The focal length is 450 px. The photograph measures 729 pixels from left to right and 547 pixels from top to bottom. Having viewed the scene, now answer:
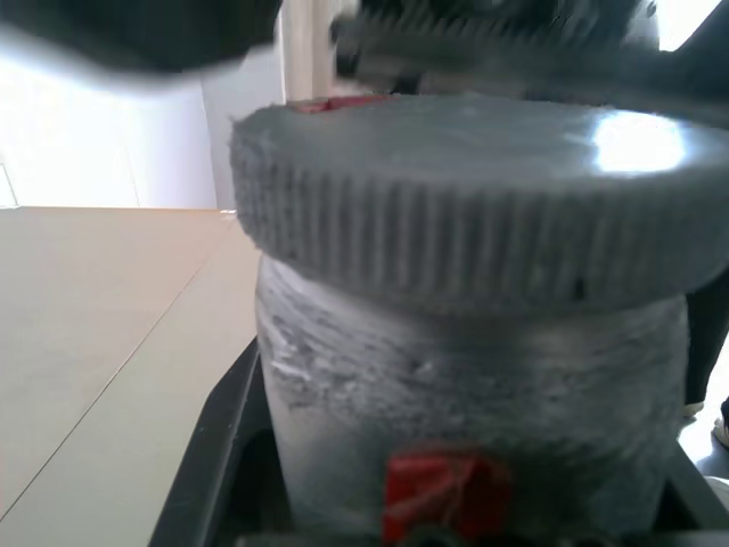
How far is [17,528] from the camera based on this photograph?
0.247 metres

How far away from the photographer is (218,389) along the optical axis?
72 millimetres

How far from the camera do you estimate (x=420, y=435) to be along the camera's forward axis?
0.060 m

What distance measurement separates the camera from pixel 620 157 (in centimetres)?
5.3

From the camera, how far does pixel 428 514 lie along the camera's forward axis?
0.197ft

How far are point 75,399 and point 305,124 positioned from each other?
363 mm

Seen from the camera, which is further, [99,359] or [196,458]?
[99,359]

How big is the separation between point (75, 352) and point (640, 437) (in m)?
0.440

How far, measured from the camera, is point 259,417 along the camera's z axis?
0.222 feet

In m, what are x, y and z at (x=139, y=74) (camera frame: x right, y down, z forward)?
(-0.044, -0.040, 0.087)

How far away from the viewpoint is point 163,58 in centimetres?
8.6

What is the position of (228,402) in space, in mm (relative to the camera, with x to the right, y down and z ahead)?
(-21, 20, 69)

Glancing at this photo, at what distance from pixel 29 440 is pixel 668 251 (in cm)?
38.3

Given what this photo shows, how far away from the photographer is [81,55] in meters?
0.069

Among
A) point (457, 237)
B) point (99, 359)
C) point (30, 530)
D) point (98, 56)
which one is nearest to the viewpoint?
point (457, 237)

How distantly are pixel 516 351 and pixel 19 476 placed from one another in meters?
0.344

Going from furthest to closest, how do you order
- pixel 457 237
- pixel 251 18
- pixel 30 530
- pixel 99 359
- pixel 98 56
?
pixel 99 359, pixel 30 530, pixel 251 18, pixel 98 56, pixel 457 237

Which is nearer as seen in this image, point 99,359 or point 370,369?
point 370,369

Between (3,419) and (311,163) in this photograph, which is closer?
(311,163)

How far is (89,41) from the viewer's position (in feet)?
0.220

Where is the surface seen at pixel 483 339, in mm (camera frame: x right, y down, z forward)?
(15, 8, 55)

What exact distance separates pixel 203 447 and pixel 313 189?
0.041m

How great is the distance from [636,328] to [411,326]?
1.15 inches
